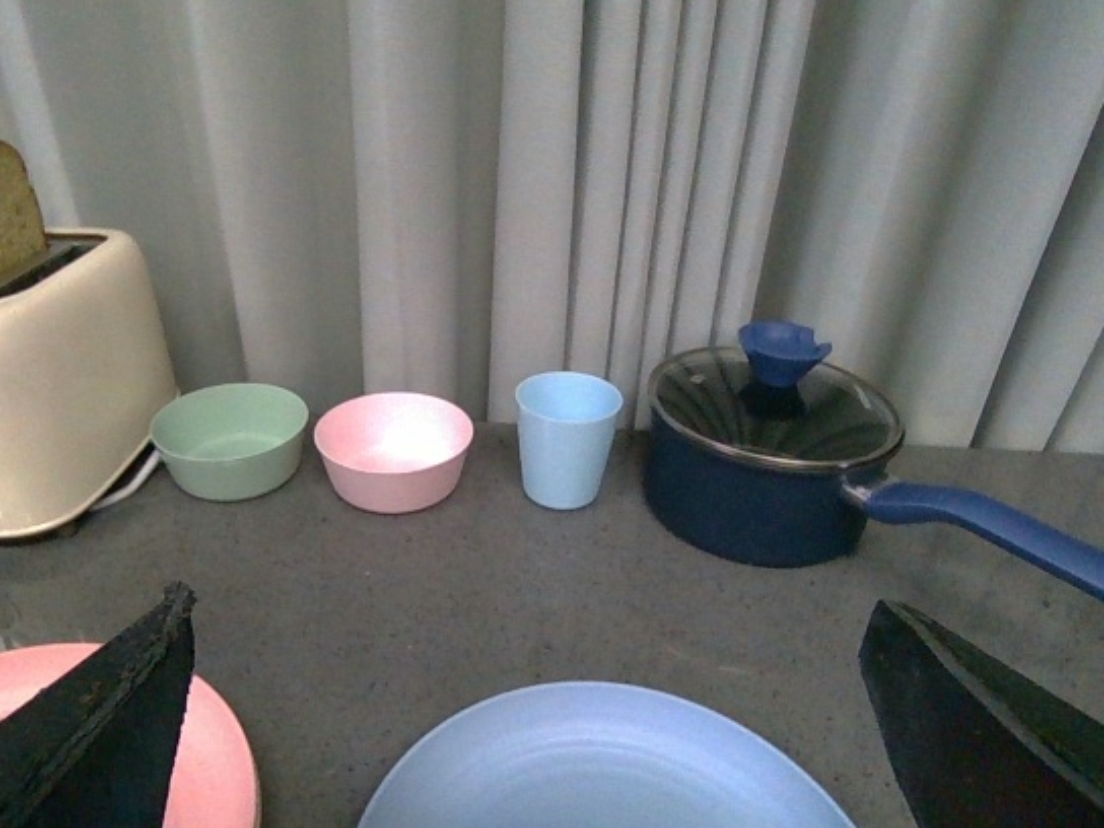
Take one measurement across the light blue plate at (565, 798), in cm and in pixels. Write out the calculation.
Actual size ≈ 20.6 cm
Opposite edges: (372, 800), (831, 800)
Size in pixels = 831 − 372 = 459 px
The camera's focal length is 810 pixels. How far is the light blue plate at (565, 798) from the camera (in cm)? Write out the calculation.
Distance = focal length × actual size / size in pixels = 810 × 20.6 / 459 = 36.4 cm
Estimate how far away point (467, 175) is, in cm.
62.0
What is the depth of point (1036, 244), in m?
0.589
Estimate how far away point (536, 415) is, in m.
0.554
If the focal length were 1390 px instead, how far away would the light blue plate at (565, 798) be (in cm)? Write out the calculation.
Distance = focal length × actual size / size in pixels = 1390 × 20.6 / 459 = 62.4 cm
